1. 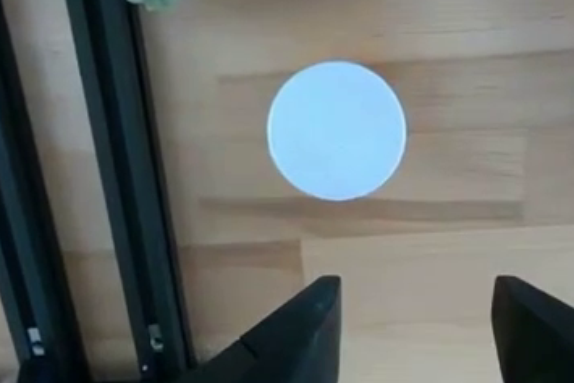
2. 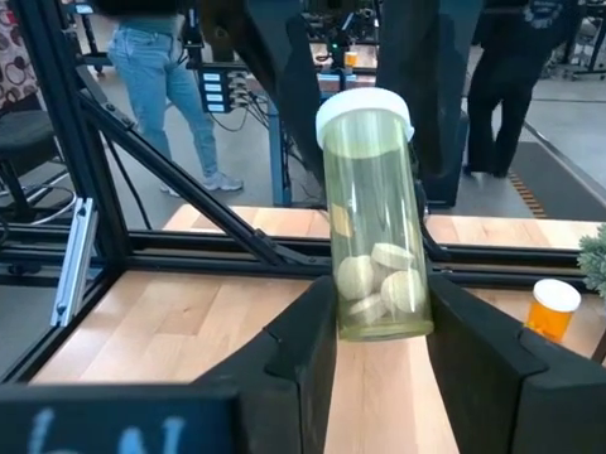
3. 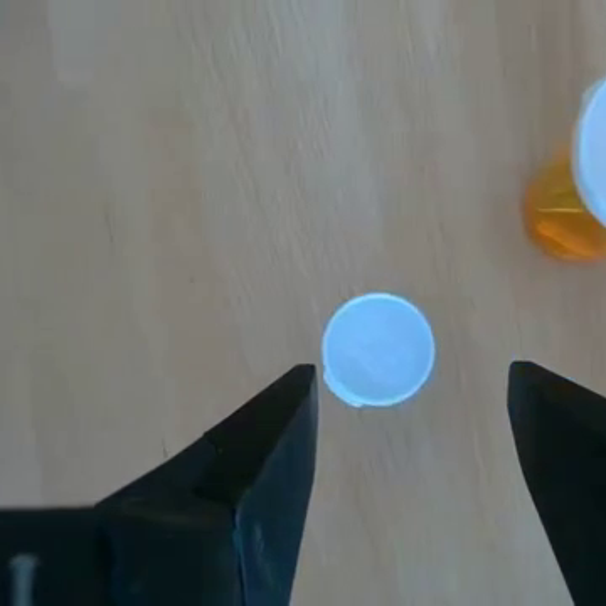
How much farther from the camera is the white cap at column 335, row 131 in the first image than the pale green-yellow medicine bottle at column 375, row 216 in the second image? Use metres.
0.068 m.
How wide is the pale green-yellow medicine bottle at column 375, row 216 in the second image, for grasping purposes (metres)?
About 0.022 m.
